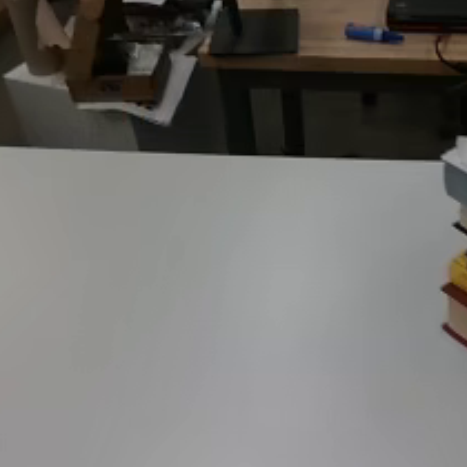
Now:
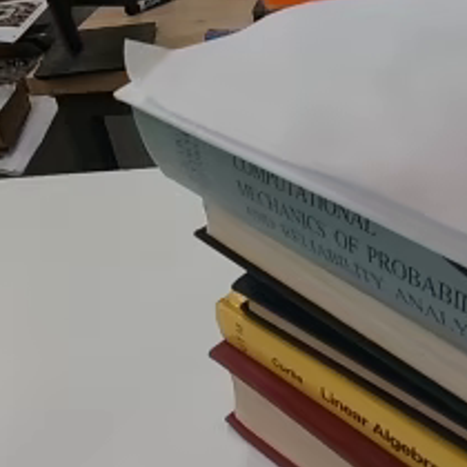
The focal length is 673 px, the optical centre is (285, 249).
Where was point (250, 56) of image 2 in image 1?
out of view
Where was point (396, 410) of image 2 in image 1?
out of view
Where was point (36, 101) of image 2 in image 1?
[176, 59]
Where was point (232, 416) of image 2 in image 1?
[445, 325]
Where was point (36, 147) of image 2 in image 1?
[178, 101]
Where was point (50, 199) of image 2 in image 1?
[289, 175]
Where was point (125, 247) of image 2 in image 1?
[351, 215]
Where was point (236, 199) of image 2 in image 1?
out of view
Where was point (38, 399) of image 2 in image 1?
[324, 303]
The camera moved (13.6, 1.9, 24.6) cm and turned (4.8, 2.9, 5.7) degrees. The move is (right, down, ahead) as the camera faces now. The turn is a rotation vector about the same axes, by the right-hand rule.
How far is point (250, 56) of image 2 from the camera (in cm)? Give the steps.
Same point in image 1: out of view, so can't triangulate
Estimated depth ≈ 22.4 cm
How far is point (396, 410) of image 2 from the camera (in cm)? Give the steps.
Same point in image 1: out of view, so can't triangulate
Estimated depth ≈ 23.7 cm
